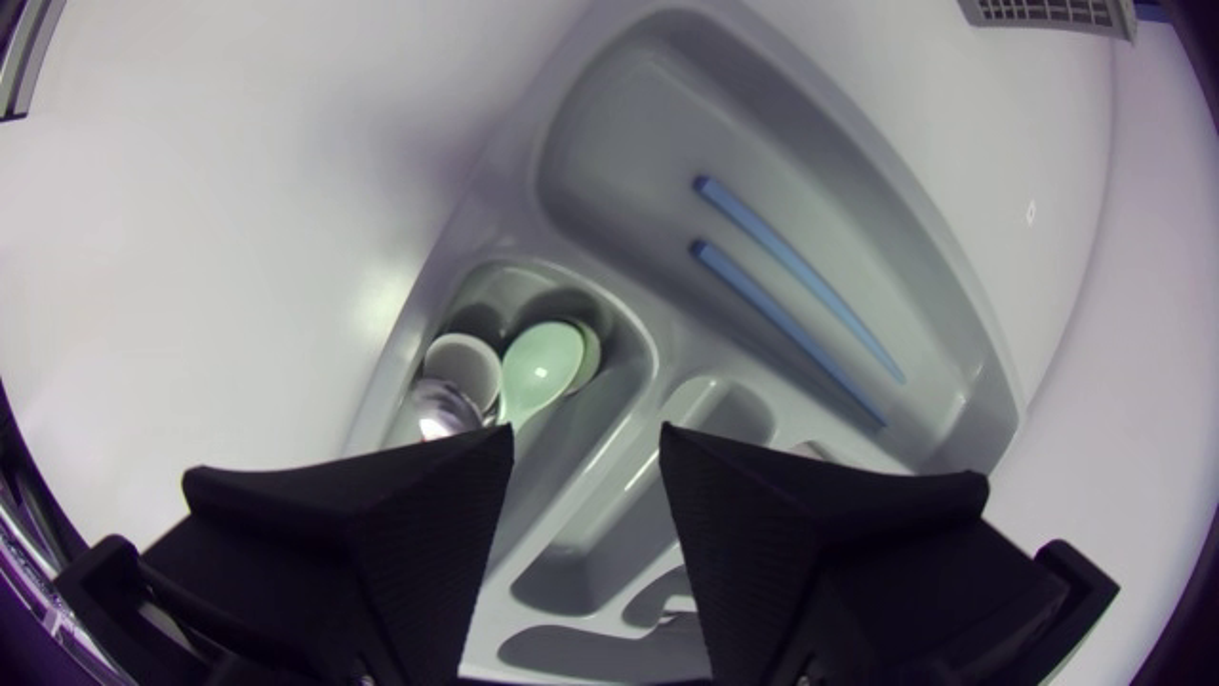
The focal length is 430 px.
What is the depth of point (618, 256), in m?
0.126
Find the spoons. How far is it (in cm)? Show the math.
Pixel: (515, 372)
Edge pixels: (510, 344), (561, 396)
Size in the image = sqrt((561 - 510)**2 + (396 - 344)**2) = 73 px
True size ~ 2.4 cm
Depth = focal length * true size / size in the image = 430 * 2.4 / 73 = 14.1 cm
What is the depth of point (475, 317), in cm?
14.0
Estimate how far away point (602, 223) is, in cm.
13.7
